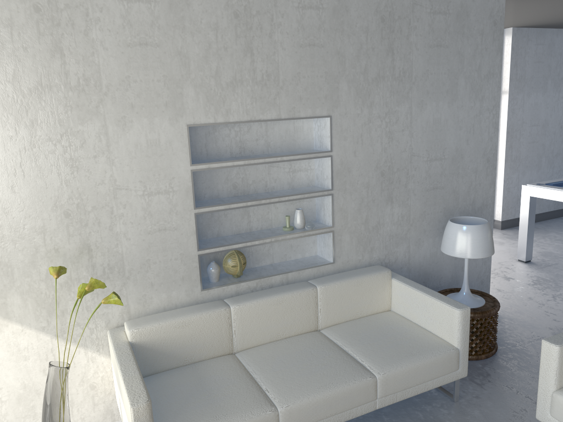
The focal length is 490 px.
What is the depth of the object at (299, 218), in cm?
325.6
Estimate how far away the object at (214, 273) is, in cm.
306.3
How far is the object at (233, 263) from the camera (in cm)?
309.6
